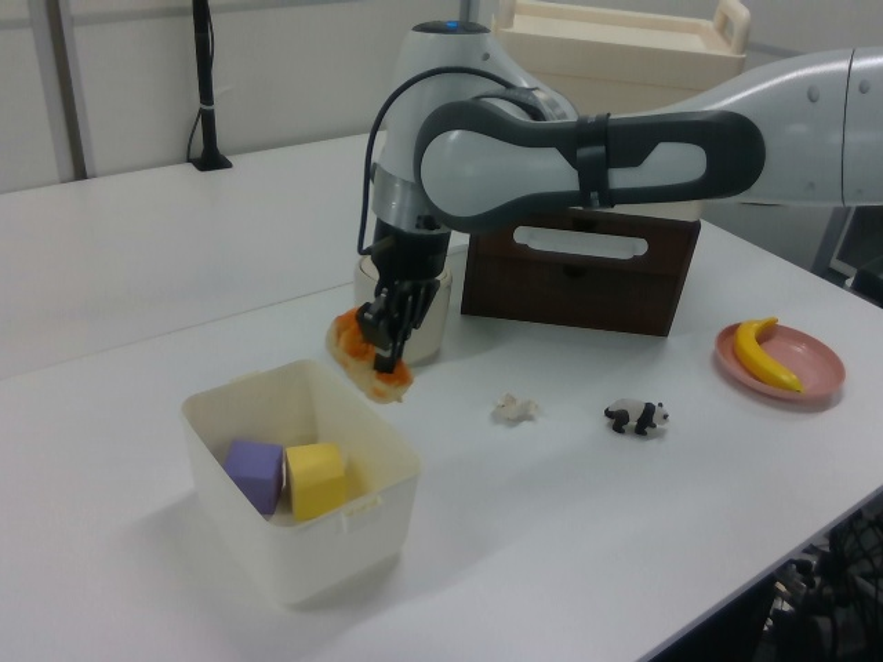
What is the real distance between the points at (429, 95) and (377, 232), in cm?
15.1
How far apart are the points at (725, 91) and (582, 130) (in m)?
0.102
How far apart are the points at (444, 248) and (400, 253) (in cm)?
4.7
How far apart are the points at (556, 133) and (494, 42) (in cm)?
15.8
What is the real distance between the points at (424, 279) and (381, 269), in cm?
4.2
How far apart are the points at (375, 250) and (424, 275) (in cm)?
5.3
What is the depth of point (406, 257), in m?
0.799
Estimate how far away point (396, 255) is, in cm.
80.0
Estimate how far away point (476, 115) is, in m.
0.628
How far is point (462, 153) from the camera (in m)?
0.623
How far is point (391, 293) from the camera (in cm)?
81.8
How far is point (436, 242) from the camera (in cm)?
79.8
